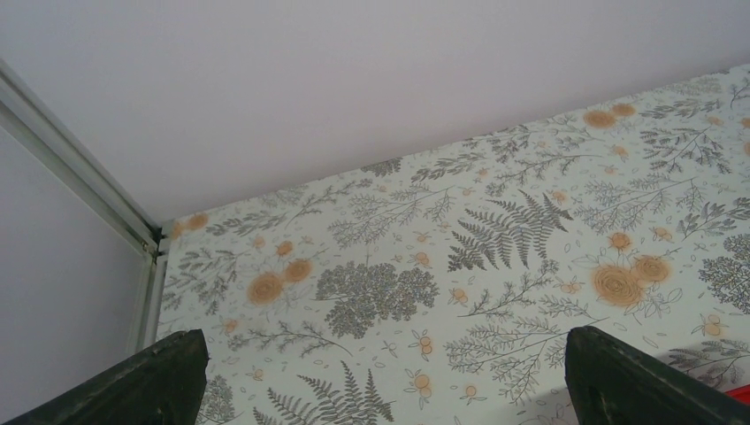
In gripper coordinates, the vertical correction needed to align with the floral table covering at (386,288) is 17.4 centimetres down.
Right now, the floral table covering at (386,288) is 31.5 centimetres from the gripper tips.
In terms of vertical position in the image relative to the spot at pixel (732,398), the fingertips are further up.
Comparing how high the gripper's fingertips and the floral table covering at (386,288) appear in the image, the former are lower.
